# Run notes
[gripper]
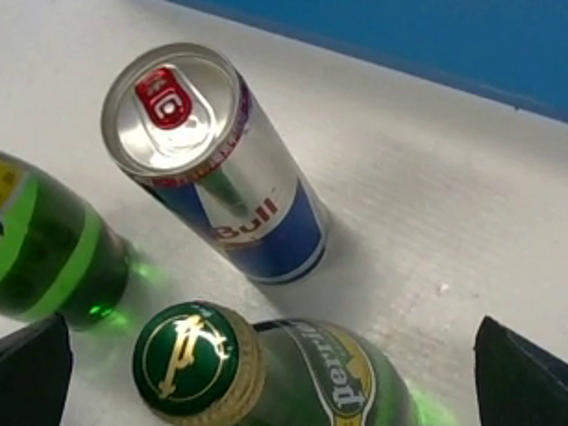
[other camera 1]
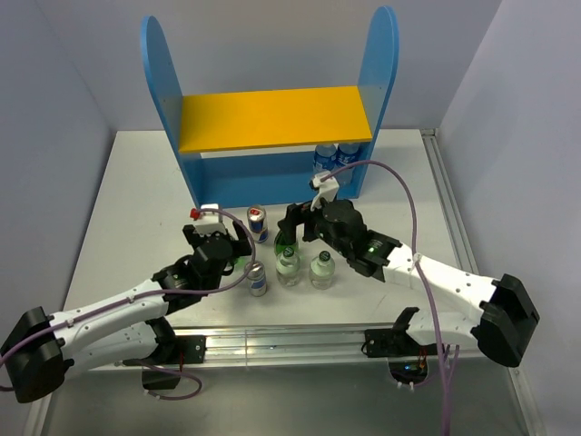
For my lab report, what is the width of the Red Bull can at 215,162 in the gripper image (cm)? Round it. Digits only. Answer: 5
